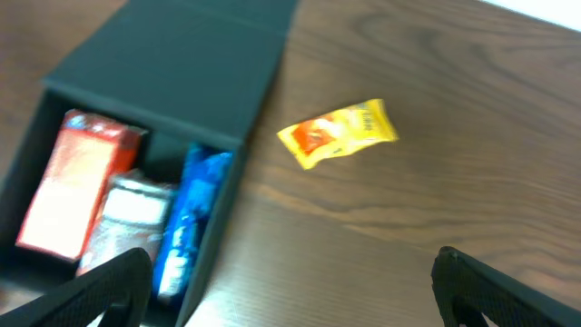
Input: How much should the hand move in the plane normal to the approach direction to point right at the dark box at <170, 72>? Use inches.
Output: Left 5.0in / up 1.1in
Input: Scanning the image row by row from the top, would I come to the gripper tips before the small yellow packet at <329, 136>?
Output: No
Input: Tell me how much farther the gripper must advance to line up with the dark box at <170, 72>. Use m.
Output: 0.253m
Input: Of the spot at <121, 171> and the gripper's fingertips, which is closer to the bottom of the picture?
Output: The gripper's fingertips
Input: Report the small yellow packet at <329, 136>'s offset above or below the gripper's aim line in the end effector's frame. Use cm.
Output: Down 4.4cm
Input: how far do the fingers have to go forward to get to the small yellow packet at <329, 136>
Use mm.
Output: 254mm
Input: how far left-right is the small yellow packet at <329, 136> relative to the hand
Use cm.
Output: Right 4.7cm
